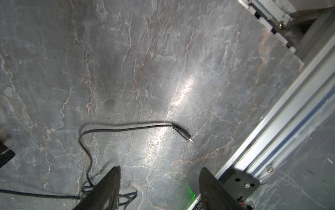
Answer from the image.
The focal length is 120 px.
**Question:** Has the grey floor located at (127, 72) got more than 0.085 m of space between it and the camera?
**Answer:** yes

**Question:** What's the extra depth of the plug located at (182, 133) beyond point (90, 29), in m? Just the number.
**Answer:** 0.051

**Question:** Point (214, 191) vs point (290, 156): is the first one nearer the camera?
**Answer:** yes

**Question:** Please tell me the depth of point (275, 142) as seen from the camera. (in m) Just the number.
**Answer:** 0.176

**Question:** How far back from the lens is point (234, 24), in m? Just the number.
**Answer:** 0.114

